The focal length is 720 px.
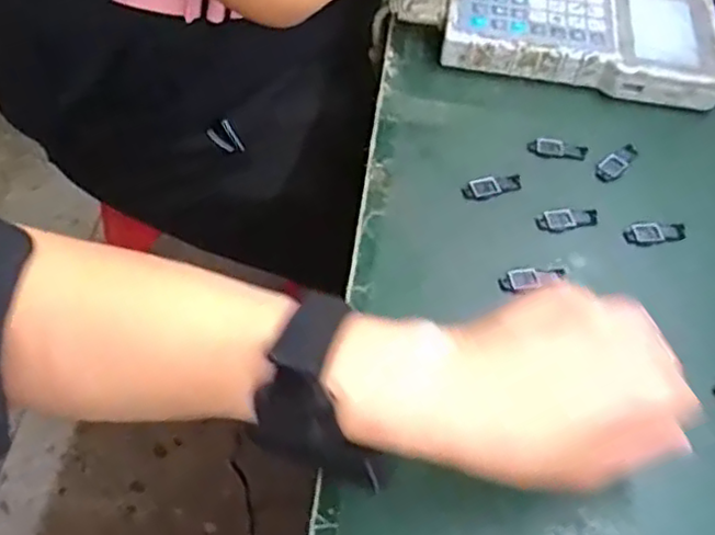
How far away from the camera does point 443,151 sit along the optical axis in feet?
1.616

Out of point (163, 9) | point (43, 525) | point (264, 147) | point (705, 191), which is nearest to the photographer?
point (705, 191)

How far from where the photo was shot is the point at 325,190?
25.68 inches

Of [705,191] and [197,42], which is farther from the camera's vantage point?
[197,42]

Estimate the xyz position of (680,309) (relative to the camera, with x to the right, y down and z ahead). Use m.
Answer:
(0.193, 0.025, 0.432)

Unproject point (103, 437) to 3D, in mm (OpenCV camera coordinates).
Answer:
(-383, 257, 1090)

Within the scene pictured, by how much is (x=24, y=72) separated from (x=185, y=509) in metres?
0.652

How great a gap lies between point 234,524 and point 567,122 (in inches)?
29.86

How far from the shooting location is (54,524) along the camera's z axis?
40.85 inches

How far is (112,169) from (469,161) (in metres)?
0.368

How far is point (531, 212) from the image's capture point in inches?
18.45

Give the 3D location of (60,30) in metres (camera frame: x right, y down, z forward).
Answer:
(-0.254, -0.204, 0.619)

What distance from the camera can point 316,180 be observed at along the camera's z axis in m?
0.653

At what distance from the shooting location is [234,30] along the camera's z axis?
24.53 inches

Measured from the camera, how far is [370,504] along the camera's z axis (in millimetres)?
361

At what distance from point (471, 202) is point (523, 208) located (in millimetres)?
34

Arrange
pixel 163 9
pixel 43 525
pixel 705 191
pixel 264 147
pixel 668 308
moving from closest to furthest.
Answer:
pixel 668 308 → pixel 705 191 → pixel 163 9 → pixel 264 147 → pixel 43 525

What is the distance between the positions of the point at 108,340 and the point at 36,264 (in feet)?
0.138

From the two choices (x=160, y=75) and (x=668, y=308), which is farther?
(x=160, y=75)

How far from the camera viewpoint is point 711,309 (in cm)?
42.9

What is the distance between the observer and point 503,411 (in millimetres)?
292

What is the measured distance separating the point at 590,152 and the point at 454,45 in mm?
123

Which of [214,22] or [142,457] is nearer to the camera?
[214,22]
